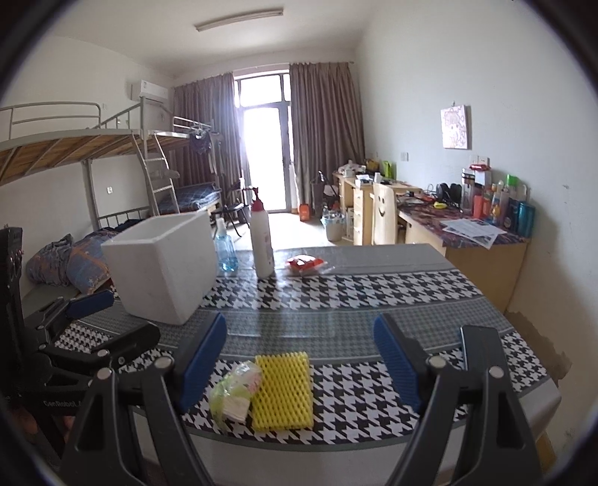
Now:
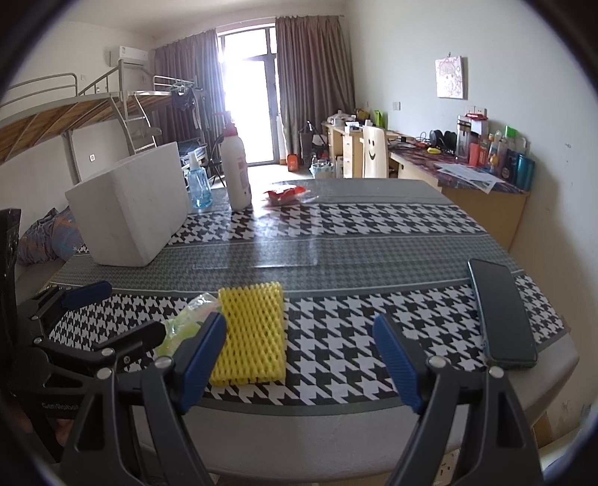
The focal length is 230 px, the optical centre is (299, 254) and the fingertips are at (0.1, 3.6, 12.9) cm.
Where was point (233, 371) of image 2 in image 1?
[273, 421]
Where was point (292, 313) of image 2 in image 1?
[316, 377]
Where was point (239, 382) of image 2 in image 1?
[277, 428]
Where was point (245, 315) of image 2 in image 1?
[280, 378]
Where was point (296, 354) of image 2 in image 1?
[320, 408]
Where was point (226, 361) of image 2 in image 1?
[267, 413]
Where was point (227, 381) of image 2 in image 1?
[268, 427]
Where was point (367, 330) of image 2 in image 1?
[374, 390]
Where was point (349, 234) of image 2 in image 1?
[361, 307]
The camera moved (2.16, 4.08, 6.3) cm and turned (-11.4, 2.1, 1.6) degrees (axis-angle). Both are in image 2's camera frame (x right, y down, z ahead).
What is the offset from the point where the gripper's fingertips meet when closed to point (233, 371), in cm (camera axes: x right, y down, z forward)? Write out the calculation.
Same point in image 1: (273, 421)
Lens distortion: too large to triangulate
Depth by eye ~ 15.9 cm
Right of the camera ~ -5.2 cm
Down from the camera ~ 9.2 cm
From the fingertips = (right, down, depth) - fingertips = (-5.2, 9.2, 15.9) - (0.1, 3.6, 12.9) = (-5.3, 5.6, 3.0) cm
Between the fingers? no
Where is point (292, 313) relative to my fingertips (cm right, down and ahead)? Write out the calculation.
Same point in image 1: (316, 377)
Lens distortion: too large to triangulate
Depth by eye ~ 22.1 cm
Right of the camera = (x - centre x) * depth / focal length = (292 - 299) * 22.1 / 230 = -0.7 cm
Down from the camera = (y - centre y) * depth / focal length = (313 - 254) * 22.1 / 230 = 5.7 cm
From the fingertips = (right, down, depth) - fingertips = (-0.7, 5.7, 22.1) - (0.1, 3.6, 12.9) = (-0.8, 2.1, 9.2) cm
Between the fingers? no
